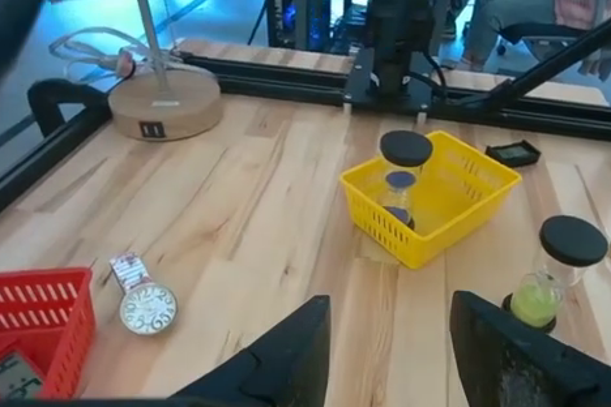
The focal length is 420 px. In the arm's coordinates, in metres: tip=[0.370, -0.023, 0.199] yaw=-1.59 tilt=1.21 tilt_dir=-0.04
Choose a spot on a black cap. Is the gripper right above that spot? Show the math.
Black cap: at (406, 148)
Where the gripper would land: below the picture
Gap right in the picture ≈ 0.038 m
Gap up in the picture ≈ 0.256 m
Picture right, in the arm's axes = (cos(yaw), sin(yaw)) = (cos(-1.59), sin(-1.59)) = (-0.019, -1.000)
Picture up, in the arm's axes = (-sin(yaw), cos(yaw)) = (1.000, -0.019)
Move = gap right * picture right + gap up * picture up = 0.038 * (-0.019, -1.000) + 0.256 * (1.000, -0.019) = (0.255, -0.043) m
Target = tip + move = (0.370, -0.023) + (0.255, -0.043) = (0.625, -0.066) m
Length of the move = sqrt(0.255^2 + (-0.043)^2) = 0.259 m
Lined up (within 0.02 m)? 0.259 >= 0.02, so no
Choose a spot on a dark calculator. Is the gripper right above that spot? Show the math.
Dark calculator: at (1, 373)
Where the gripper would land: below the picture
Gap right in the picture ≈ -0.245 m
Gap up in the picture ≈ 0.084 m
Picture right, in the arm's axes = (cos(yaw), sin(yaw)) = (cos(-1.59), sin(-1.59)) = (-0.019, -1.000)
Picture up, in the arm's axes = (-sin(yaw), cos(yaw)) = (1.000, -0.019)
Move = gap right * picture right + gap up * picture up = -0.245 * (-0.019, -1.000) + 0.084 * (1.000, -0.019) = (0.089, 0.243) m
Target = tip + move = (0.370, -0.023) + (0.089, 0.243) = (0.459, 0.220) m
Length of the move = sqrt(0.089^2 + 0.243^2) = 0.259 m
Lined up (within 0.02 m)? 0.259 >= 0.02, so no
